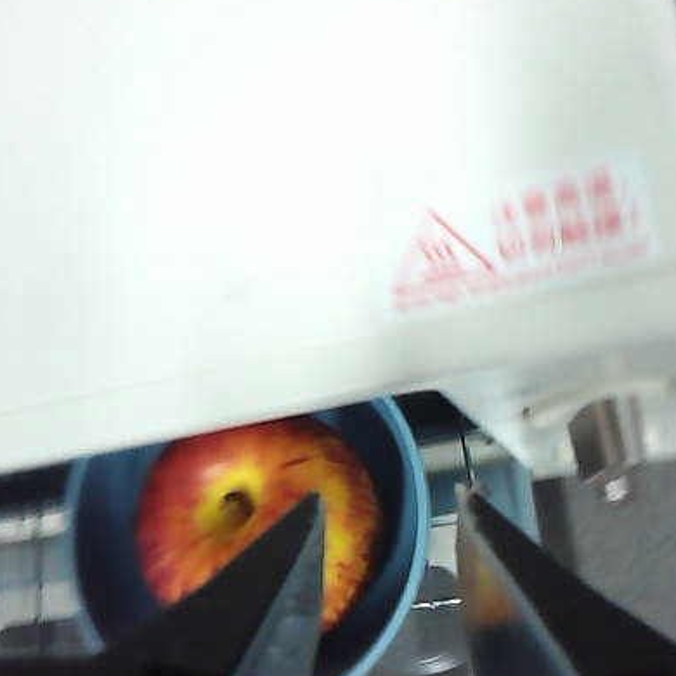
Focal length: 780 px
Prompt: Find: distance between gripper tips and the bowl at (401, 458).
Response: My estimate: 10.7 cm.

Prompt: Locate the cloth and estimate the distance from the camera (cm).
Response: I can't find the cloth in this picture.

